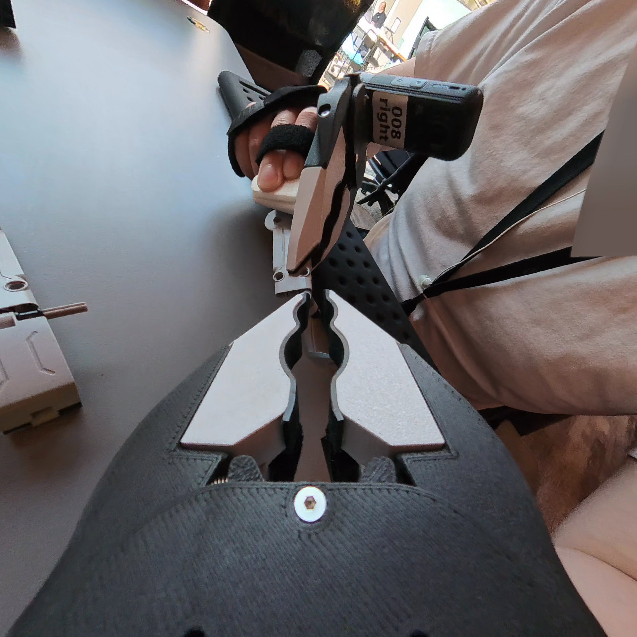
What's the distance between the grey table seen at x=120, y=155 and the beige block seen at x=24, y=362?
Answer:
Looks like 19.2 centimetres.
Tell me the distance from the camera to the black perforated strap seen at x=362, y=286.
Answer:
25.9 centimetres.
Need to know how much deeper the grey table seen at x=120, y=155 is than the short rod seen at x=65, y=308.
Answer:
It's 9.6 centimetres deeper.
